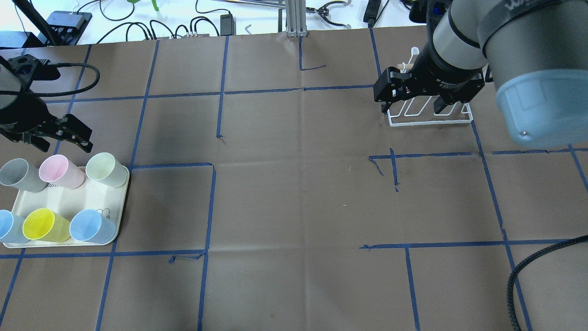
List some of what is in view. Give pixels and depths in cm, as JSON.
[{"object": "grey plastic cup", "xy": [17, 173], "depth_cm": 85.6}, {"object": "black power adapter", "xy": [228, 22], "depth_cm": 121.6}]
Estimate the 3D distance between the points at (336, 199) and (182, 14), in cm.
97.6
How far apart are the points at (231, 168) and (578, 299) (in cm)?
87.1
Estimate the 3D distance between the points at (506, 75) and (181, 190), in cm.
78.6
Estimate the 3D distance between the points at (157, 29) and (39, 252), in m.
0.851
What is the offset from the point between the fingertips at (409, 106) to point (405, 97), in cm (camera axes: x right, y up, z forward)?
-3.0, 0.2, -6.7
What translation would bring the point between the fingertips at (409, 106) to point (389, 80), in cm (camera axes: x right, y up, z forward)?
-6.4, 1.9, -10.0
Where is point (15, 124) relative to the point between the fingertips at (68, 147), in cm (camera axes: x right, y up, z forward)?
1.1, 3.0, -13.7
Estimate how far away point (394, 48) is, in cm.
103.0
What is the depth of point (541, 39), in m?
0.248
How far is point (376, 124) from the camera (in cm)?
91.5
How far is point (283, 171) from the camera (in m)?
0.871
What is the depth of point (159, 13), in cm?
127.9
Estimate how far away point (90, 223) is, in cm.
80.9
